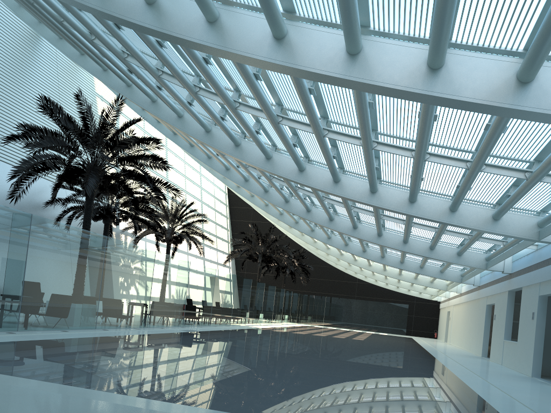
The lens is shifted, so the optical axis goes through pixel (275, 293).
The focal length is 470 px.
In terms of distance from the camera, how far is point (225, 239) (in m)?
43.2

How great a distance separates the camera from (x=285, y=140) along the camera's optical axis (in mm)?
9964

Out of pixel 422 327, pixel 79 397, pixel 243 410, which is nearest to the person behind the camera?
pixel 79 397

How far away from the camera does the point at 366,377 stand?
9.29 metres

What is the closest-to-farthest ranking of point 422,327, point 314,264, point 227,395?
point 227,395
point 422,327
point 314,264

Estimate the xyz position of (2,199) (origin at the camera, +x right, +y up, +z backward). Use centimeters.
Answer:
(-1049, 363, -1803)

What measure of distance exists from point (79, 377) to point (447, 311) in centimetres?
3225

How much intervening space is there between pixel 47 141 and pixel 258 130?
5.82 meters

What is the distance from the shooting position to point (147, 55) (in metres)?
9.96

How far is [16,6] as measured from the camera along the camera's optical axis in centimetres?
1447

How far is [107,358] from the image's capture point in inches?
318

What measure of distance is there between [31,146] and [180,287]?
24.8ft

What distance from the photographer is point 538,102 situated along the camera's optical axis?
5.03 metres

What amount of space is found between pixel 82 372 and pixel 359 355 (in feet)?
32.0

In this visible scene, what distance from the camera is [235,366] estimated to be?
887 cm

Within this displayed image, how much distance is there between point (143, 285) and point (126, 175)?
3.59 metres

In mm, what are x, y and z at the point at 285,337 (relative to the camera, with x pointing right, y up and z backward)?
(444, -1851, -19862)

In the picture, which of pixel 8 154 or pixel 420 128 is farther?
pixel 8 154

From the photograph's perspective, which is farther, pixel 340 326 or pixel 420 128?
pixel 340 326

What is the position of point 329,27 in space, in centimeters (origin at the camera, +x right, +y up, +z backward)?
(66, 330, -581)

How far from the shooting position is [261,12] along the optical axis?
6025 millimetres

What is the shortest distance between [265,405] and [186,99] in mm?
8441
